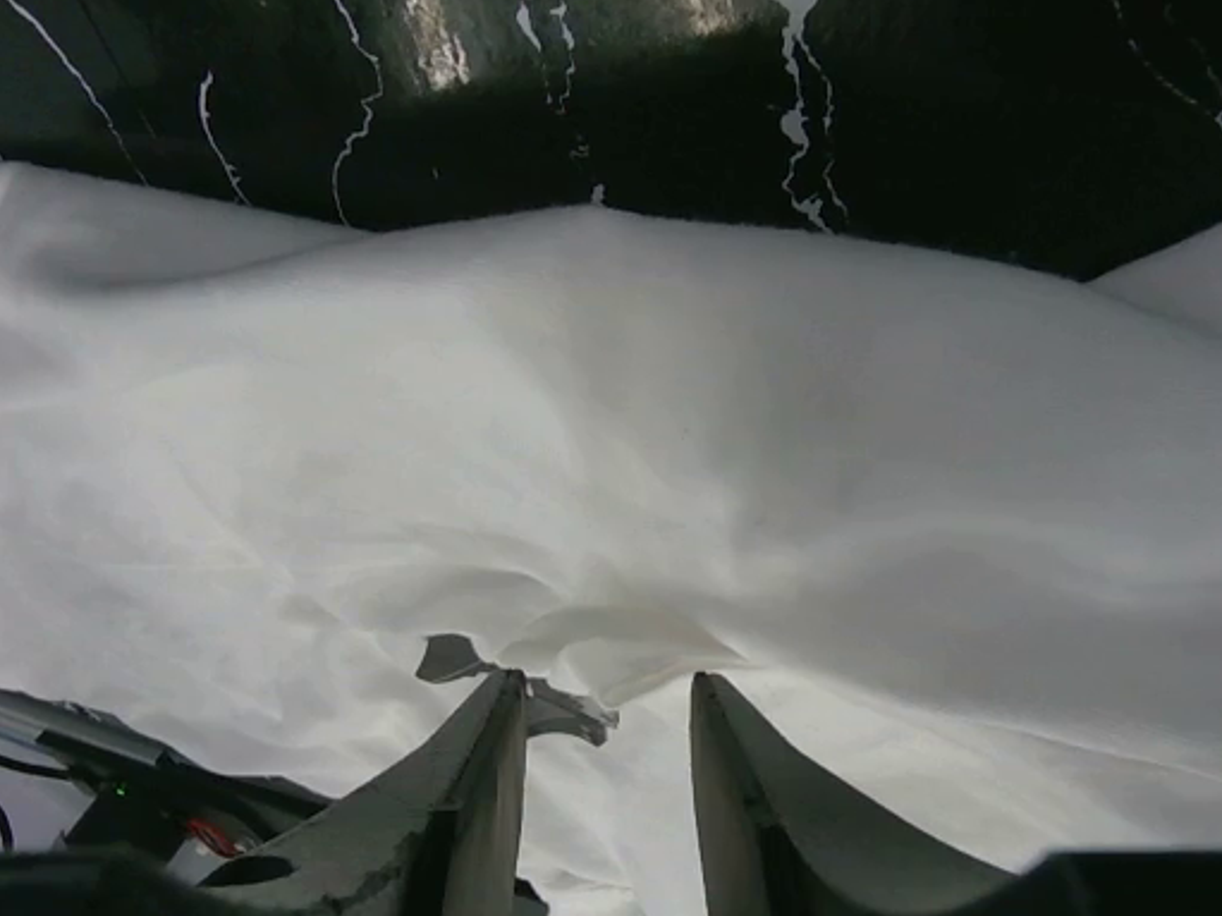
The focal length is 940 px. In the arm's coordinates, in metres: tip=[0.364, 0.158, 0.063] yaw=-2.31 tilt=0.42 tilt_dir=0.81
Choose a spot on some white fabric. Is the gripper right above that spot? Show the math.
White fabric: at (776, 484)
Spot straight below the gripper: (719, 473)
Error right in the image ≈ 0.017 m
Error up in the image ≈ 0.032 m
Image right, in the arm's axes = (cos(yaw), sin(yaw)) = (cos(-2.31), sin(-2.31)) = (-0.674, -0.739)
Image up, in the arm's axes = (-sin(yaw), cos(yaw)) = (0.739, -0.674)
Move = error right × image right + error up × image up = 0.017 × (-0.674, -0.739) + 0.032 × (0.739, -0.674) = (0.012, -0.034) m
Goal = tip + move = (0.364, 0.158) + (0.012, -0.034) = (0.376, 0.124) m
Distance to move = √(0.012² + (-0.034)²) = 0.036 m
Lined up (within 0.02 m)? 0.036 ≥ 0.02, so no
